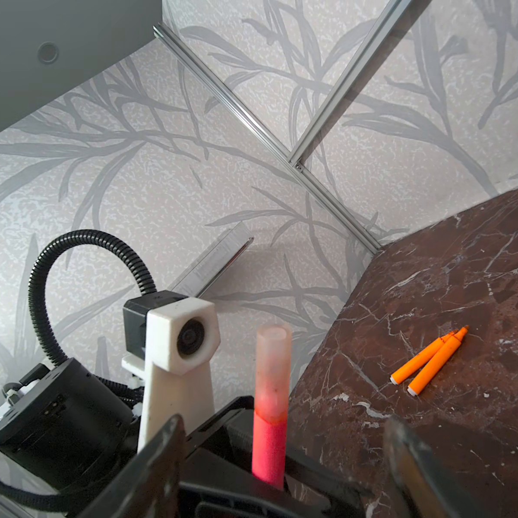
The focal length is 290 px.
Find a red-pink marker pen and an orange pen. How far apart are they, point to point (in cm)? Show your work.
Red-pink marker pen: pixel (272, 335), depth: about 11.6 cm
Orange pen: pixel (424, 376), depth: about 41.3 cm
Difference across the image: about 24.3 cm
Depth difference = 41.3 - 11.6 = 29.7 cm
Distance = sqrt(difference across the image^2 + depth difference^2) = sqrt(24.3^2 + 29.7^2) = 38.4 cm
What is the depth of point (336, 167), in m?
0.872
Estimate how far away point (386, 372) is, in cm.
50.5
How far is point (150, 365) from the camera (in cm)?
14.9
